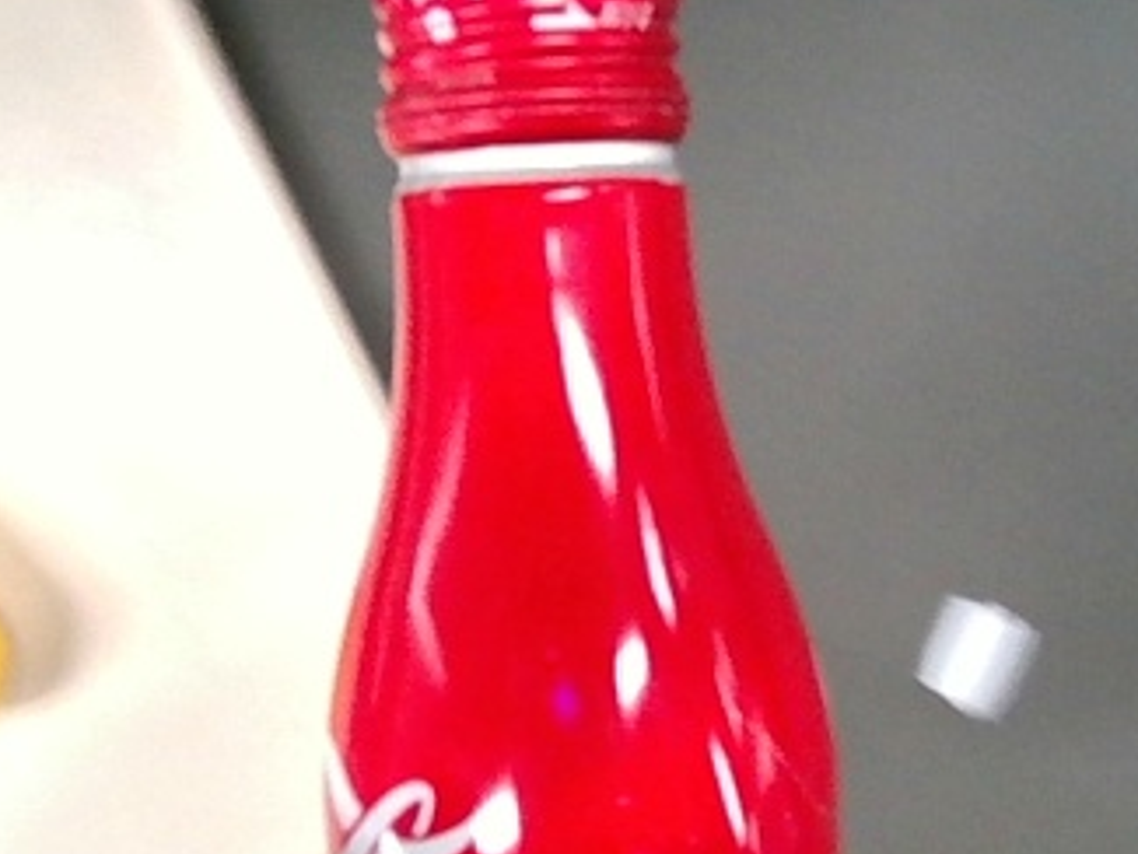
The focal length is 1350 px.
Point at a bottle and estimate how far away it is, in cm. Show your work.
Position in the image: (583, 771)
Edges: (348, 633), (807, 633)
Apparent size = 807 - 348 = 459 px
Real size ≈ 4.2 cm
Distance = focal length × real size / apparent size = 1350 × 4.2 / 459 = 12.4 cm
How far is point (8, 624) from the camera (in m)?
0.35
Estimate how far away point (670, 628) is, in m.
0.12
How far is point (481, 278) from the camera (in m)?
0.11
